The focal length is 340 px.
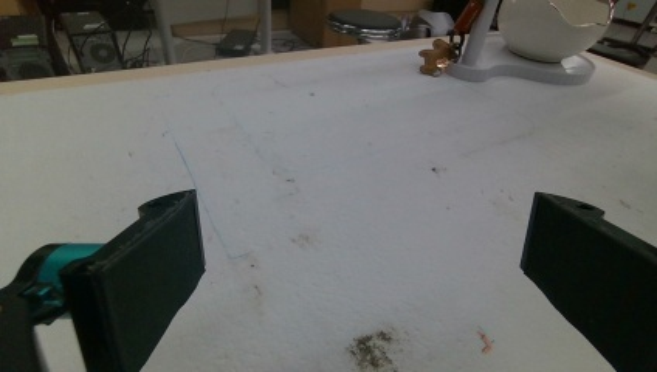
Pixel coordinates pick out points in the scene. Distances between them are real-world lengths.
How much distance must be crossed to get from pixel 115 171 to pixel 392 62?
0.353 metres

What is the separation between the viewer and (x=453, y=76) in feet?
1.410

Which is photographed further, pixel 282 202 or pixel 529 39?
pixel 529 39

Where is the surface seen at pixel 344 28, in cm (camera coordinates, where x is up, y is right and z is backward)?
(59.8, 6.1, -127.5)

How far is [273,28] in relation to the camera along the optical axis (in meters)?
2.470

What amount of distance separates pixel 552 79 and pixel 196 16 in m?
1.732

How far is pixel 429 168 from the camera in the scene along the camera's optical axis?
27.1 centimetres

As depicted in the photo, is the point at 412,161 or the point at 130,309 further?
the point at 412,161

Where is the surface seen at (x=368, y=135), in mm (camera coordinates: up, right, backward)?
(45, 35, -300)

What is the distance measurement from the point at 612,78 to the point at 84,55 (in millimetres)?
1673

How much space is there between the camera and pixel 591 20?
45.7 cm

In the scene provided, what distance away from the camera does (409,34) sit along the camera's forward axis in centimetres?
221.6

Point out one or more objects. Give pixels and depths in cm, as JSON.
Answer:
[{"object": "white bowl-like shell", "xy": [555, 27], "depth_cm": 41.8}]

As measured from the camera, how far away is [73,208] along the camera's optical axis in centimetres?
20.5

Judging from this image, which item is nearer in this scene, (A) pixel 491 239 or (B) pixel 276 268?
(B) pixel 276 268

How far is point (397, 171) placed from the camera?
264mm

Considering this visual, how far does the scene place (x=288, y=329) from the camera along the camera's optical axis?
0.525 feet

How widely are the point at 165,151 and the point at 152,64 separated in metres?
1.839
